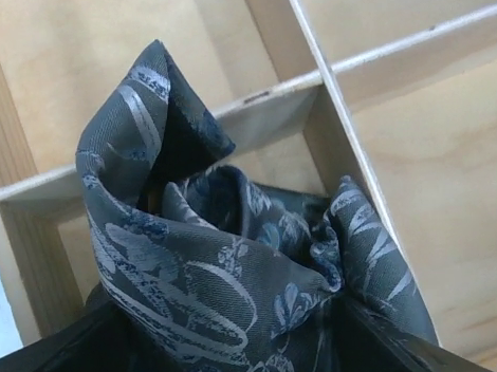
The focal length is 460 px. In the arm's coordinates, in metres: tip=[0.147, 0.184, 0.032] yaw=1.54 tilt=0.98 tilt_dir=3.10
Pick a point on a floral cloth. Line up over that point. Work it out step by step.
Floral cloth: pixel (228, 254)
Spot straight below the gripper: (235, 309)
Gap right in the picture: about 0.000 m
Gap up in the picture: about 0.013 m
Picture right, in the arm's axes = (cos(yaw), sin(yaw)) = (cos(1.54), sin(1.54)) = (0.031, 1.000)
Picture up, in the arm's axes = (-sin(yaw), cos(yaw)) = (-1.000, 0.031)
Move = gap right * picture right + gap up * picture up = 0.000 * (0.031, 1.000) + 0.013 * (-1.000, 0.031) = (-0.013, 0.000) m
Target = tip + move = (0.147, 0.184) + (-0.013, 0.000) = (0.134, 0.184) m
Length of the move = sqrt((-0.013)^2 + 0.000^2) = 0.013 m
Lined up before moving (within 0.02 m)? 0.013 < 0.02, so yes
